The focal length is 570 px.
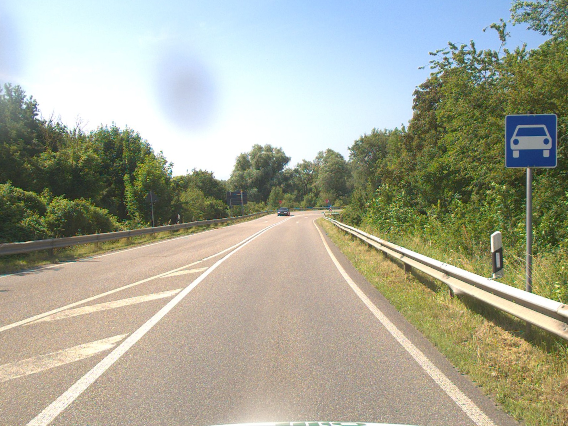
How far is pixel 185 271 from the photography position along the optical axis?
14.7 metres

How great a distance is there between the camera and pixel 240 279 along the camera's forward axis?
13193 mm

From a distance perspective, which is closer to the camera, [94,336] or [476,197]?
[94,336]

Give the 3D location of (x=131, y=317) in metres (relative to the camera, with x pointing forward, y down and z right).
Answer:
(8.40, 1.45, -2.23)

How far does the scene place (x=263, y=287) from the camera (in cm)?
1153

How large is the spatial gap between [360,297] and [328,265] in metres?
6.29

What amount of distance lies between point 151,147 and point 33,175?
16.7 meters

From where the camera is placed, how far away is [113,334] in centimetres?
716

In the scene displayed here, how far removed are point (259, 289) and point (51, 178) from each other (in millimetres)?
32240

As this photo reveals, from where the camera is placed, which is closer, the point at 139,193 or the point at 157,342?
the point at 157,342

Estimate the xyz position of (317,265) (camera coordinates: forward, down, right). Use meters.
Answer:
(16.62, 1.44, 0.98)

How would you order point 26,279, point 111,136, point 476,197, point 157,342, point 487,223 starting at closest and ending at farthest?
1. point 157,342
2. point 26,279
3. point 487,223
4. point 476,197
5. point 111,136

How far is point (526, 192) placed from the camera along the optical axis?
2734cm

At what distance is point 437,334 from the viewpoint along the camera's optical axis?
7004mm

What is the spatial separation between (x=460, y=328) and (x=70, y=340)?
4.76m

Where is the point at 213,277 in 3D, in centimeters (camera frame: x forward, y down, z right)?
(1344, 144, -164)

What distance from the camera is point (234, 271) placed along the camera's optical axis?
14.9 meters

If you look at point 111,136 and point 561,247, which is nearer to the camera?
point 561,247

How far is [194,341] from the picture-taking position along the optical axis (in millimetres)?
6836

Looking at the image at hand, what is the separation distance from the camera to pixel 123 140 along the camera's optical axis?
5397 cm

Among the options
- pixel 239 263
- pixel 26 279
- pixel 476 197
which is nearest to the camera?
pixel 26 279

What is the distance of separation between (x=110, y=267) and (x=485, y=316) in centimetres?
1115

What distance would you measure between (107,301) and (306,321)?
144 inches
